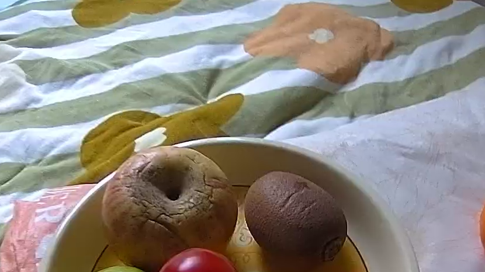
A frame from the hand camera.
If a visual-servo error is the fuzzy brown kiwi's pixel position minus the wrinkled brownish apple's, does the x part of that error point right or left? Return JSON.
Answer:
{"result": "right"}
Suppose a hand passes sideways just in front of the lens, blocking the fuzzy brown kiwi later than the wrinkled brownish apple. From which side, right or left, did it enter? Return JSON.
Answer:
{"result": "left"}
